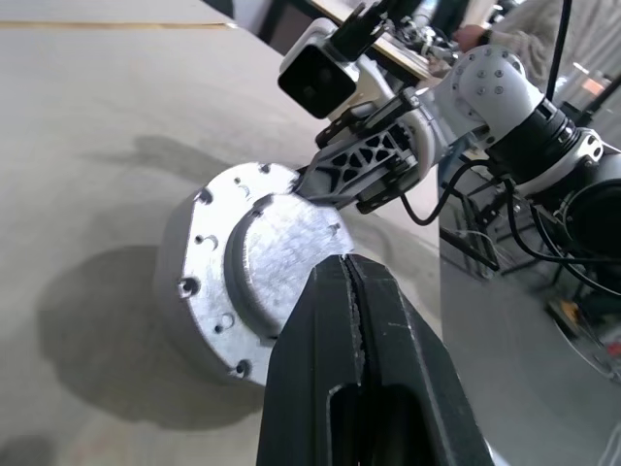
Question: At what distance from the camera does the surface at (376, 289) appear in m? Reply in plain English.
Answer: 0.07 m or so.

Question: At what distance from the camera does the plain grey lid at (281, 253) appear in m? Reply in plain English.
Answer: Roughly 0.16 m from the viewpoint.

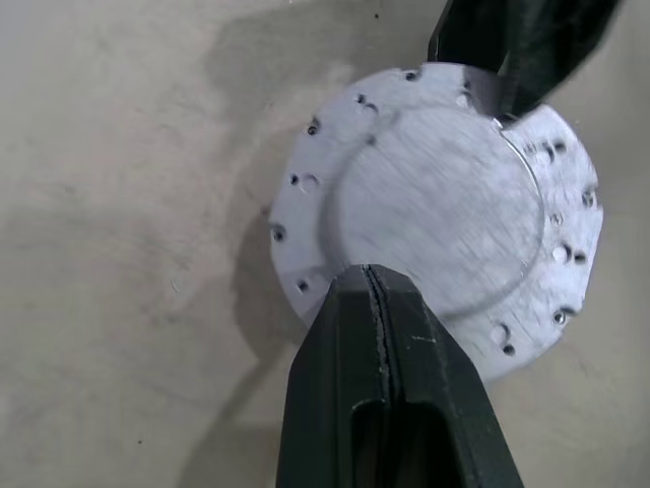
Question: At what distance from the camera does the plain grey lid at (437, 215) appear in m? Reply in plain English.
Answer: 0.11 m or so.

Question: At what distance from the camera does the surface at (246, 421) appear in m? Reply in plain English.
Answer: Roughly 0.13 m from the viewpoint.

